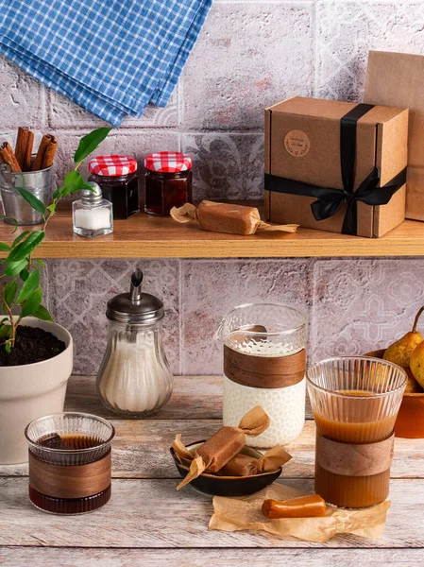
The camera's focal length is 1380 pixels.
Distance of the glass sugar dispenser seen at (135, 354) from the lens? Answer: 1.403 m.
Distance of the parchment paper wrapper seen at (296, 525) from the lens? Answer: 1.232 m.
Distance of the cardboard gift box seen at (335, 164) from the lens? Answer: 1.331 m.
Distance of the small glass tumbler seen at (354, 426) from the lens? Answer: 1.246 m.
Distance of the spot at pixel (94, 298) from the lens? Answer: 1.518 m.
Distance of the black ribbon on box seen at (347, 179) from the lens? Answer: 1.330 m.
